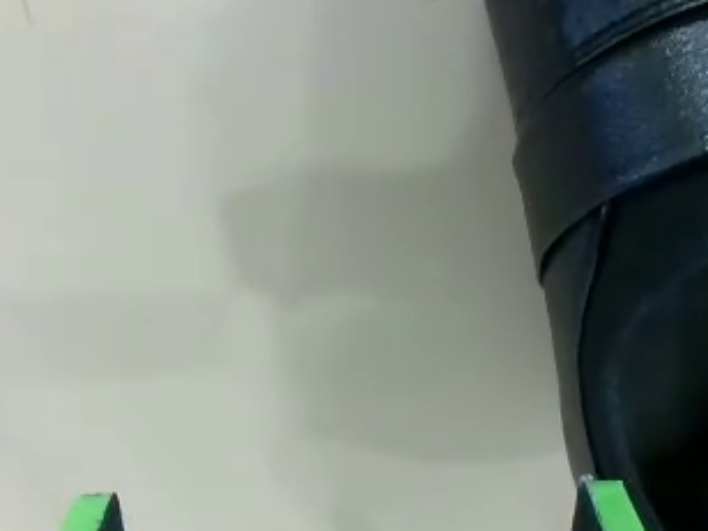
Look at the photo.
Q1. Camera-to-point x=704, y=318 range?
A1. 200 mm

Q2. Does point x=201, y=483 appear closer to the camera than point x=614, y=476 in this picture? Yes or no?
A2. no

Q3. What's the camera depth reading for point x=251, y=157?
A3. 220 mm

